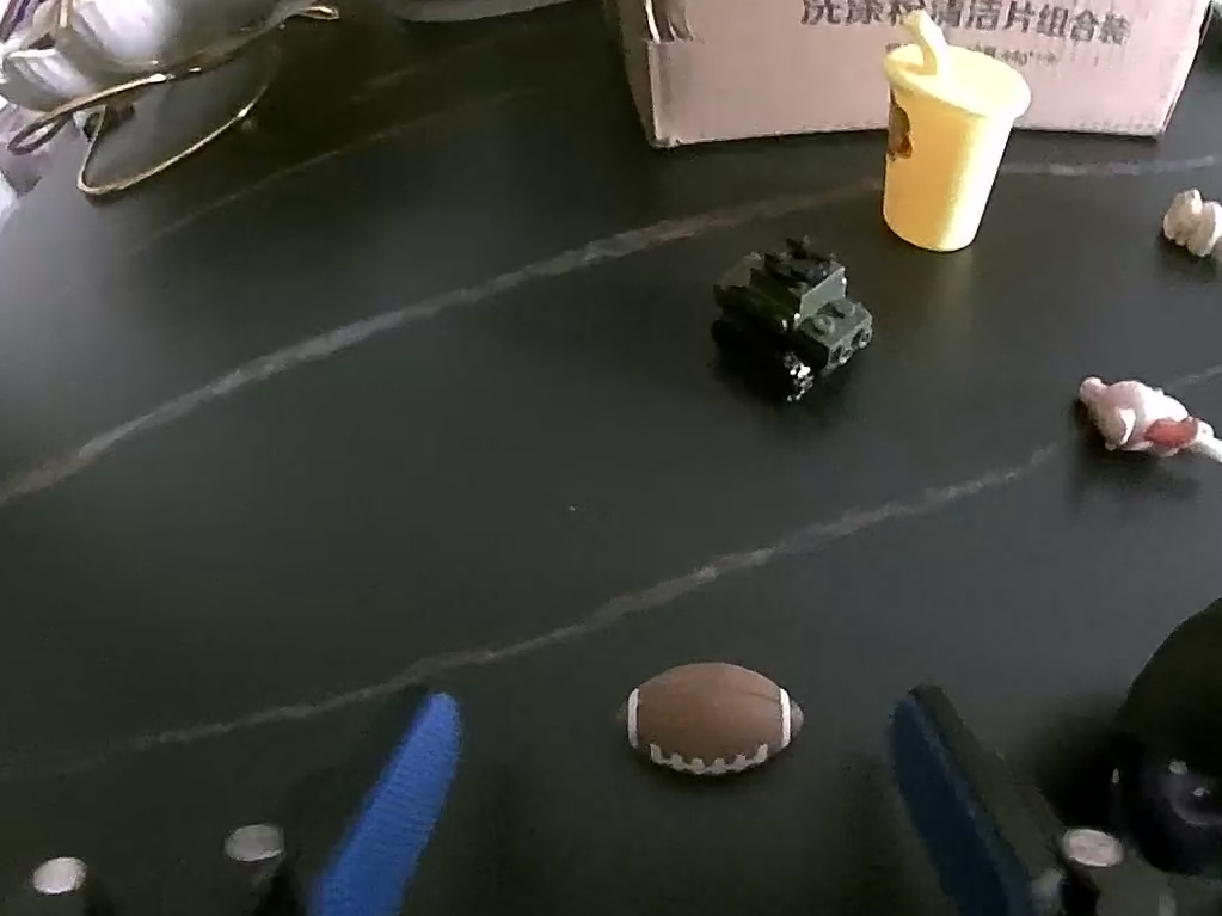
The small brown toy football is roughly 20 mm across.
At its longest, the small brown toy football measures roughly 31 mm.
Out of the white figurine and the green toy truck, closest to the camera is the green toy truck.
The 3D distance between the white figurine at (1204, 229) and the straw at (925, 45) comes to 127 mm.
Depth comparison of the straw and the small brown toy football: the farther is the straw.
